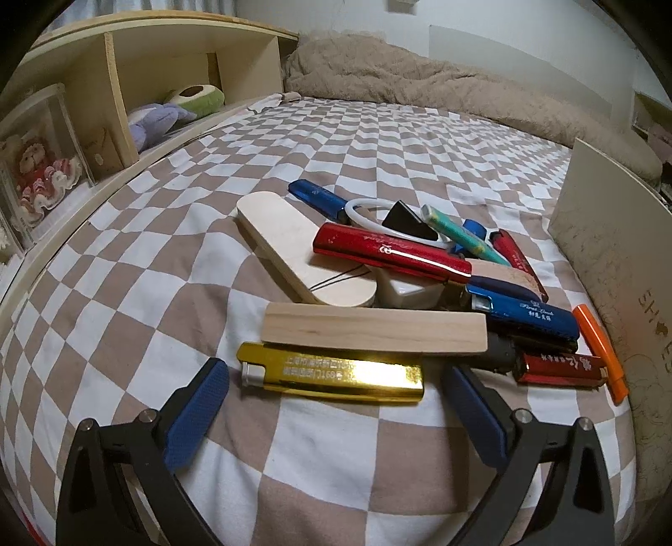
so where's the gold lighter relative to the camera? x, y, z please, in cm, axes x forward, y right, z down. (9.6, -2.5, 3.1)
